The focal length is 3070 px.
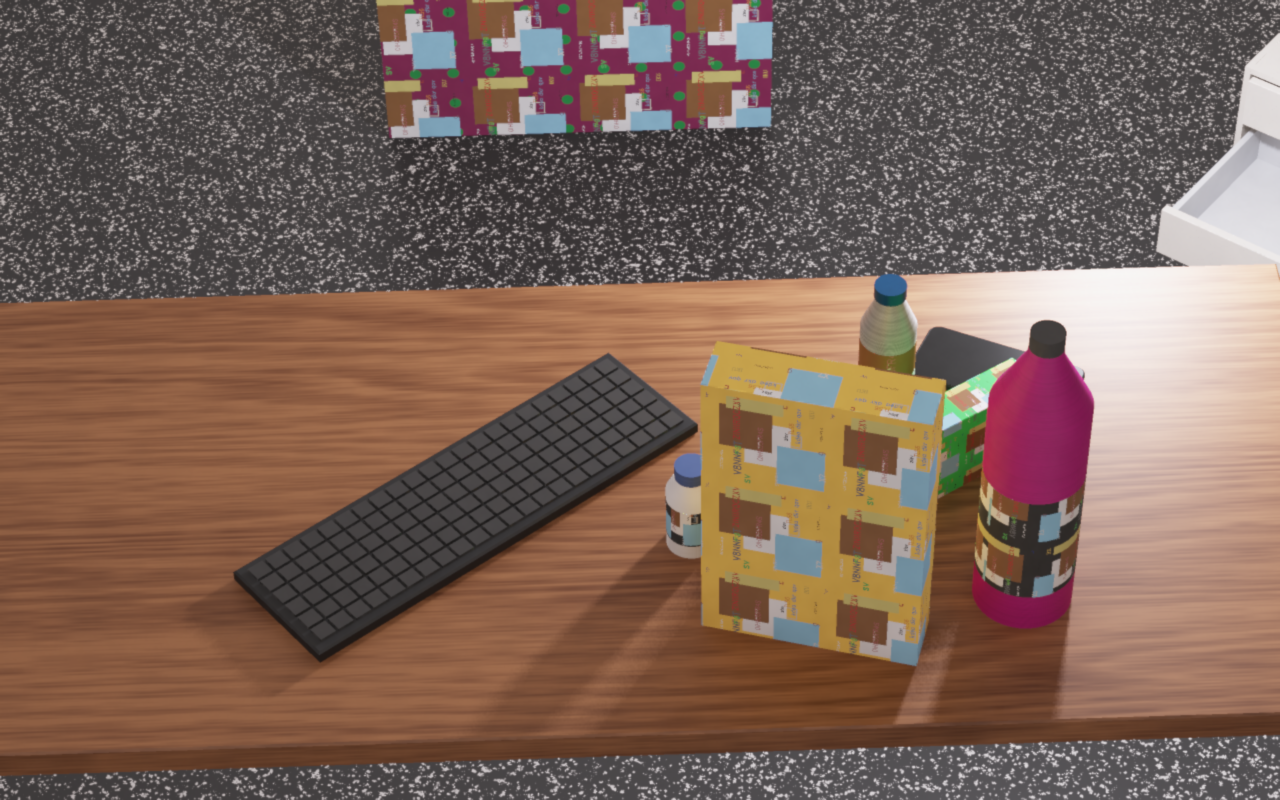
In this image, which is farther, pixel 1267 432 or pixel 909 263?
pixel 909 263

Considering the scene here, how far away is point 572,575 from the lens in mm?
2735

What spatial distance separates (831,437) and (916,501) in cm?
9.2

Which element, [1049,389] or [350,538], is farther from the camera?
[350,538]

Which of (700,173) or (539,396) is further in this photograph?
(700,173)

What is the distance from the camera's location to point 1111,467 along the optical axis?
2.82 metres

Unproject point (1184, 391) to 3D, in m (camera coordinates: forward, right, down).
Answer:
(2.892, 0.512, -0.008)

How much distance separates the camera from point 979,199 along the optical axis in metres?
4.50

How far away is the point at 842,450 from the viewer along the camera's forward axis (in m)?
2.50

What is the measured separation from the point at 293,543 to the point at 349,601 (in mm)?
90

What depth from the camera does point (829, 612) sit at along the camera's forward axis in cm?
263.3

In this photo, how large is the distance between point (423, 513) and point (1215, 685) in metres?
0.72

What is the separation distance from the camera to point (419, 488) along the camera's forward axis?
2793 millimetres

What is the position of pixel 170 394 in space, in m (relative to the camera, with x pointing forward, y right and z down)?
(2.913, -0.445, -0.005)

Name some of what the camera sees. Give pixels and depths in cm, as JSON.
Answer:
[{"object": "keyboard", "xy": [463, 506], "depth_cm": 277.6}]

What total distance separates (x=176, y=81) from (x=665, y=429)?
2.09 meters

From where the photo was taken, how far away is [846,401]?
2470 mm

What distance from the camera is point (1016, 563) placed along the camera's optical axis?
8.617 feet
